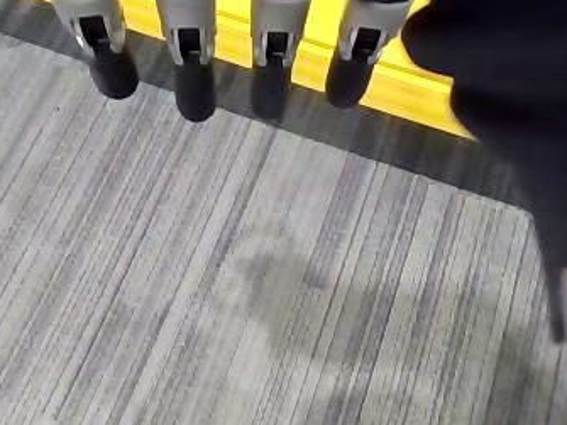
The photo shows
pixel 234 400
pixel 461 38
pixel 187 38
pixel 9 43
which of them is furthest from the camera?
pixel 9 43

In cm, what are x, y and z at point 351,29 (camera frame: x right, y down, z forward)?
(1.7, -4.7, 14.0)

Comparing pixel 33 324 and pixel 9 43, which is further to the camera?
pixel 9 43

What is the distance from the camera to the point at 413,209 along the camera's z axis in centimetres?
67.9

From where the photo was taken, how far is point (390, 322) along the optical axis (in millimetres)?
631

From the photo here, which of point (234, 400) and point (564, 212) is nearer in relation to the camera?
point (564, 212)

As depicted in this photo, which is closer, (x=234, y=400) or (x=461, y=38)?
(x=461, y=38)

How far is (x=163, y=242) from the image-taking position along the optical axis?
0.644 metres

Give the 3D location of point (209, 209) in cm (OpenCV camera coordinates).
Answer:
(-9.6, -0.5, 66.6)

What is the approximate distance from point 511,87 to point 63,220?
2.108ft

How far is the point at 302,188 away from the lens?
68.0cm

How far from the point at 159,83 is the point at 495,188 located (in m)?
0.453

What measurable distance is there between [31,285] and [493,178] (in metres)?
0.584

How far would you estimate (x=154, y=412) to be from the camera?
0.577m

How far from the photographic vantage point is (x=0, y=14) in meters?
0.742

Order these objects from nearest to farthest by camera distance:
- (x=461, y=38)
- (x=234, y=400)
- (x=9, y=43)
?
(x=461, y=38), (x=234, y=400), (x=9, y=43)

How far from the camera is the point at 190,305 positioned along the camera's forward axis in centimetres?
62.2

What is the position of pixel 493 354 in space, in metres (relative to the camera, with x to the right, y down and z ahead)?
(0.234, 0.161, 0.627)

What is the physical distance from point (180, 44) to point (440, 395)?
0.553m

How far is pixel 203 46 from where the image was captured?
167mm

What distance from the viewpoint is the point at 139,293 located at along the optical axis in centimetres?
62.1

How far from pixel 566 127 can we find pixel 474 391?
0.588 metres

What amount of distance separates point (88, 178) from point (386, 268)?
39.3cm
